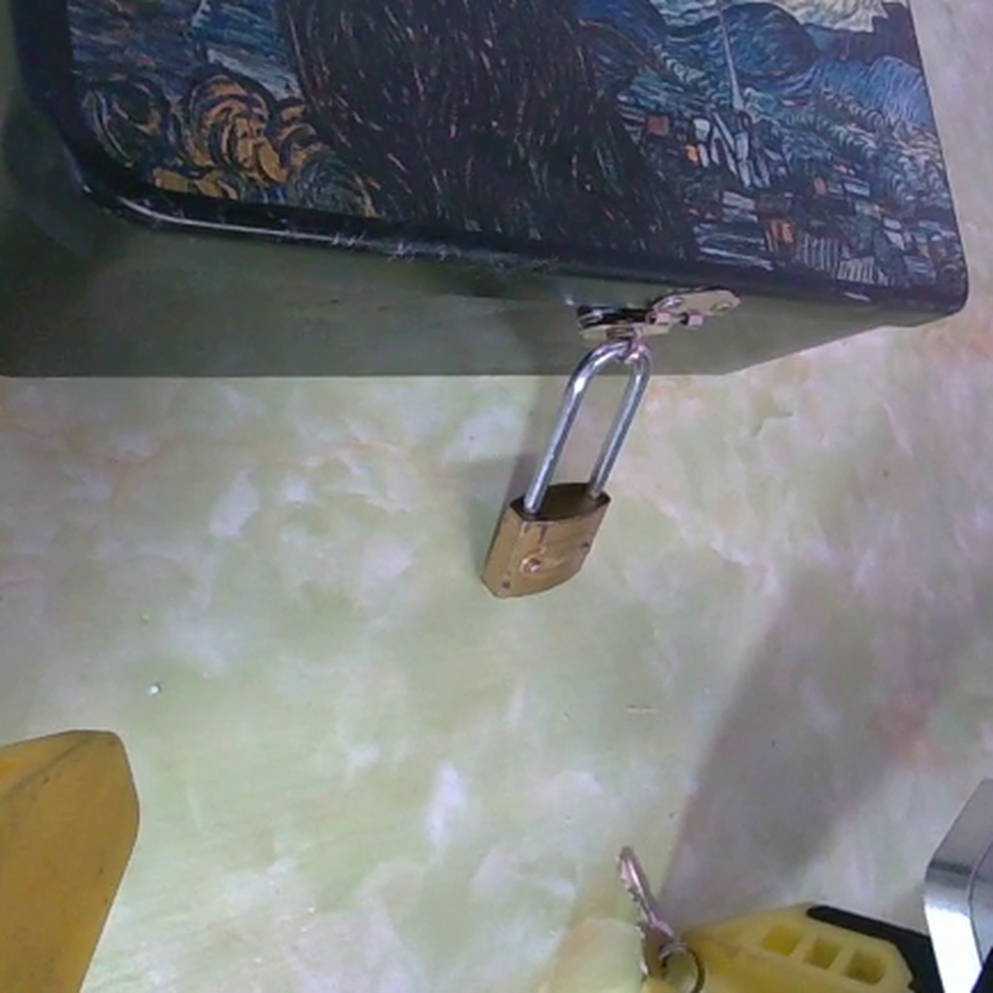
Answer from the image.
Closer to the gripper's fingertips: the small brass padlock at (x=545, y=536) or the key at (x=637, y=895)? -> The small brass padlock
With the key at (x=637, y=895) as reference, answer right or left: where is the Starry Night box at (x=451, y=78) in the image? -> Left
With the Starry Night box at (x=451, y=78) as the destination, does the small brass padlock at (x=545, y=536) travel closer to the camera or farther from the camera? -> Closer
